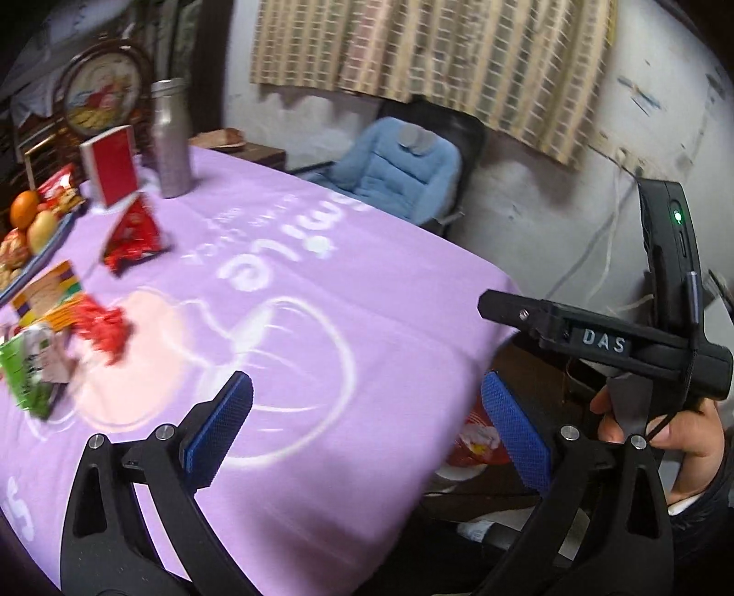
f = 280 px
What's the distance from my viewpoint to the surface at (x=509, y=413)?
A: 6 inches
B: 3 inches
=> B
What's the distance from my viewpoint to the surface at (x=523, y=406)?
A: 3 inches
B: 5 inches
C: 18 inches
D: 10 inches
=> A
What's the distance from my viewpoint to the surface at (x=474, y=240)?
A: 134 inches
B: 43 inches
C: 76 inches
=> B
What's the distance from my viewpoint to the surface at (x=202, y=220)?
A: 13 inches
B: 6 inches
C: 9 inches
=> A
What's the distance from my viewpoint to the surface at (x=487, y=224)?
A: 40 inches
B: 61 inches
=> A
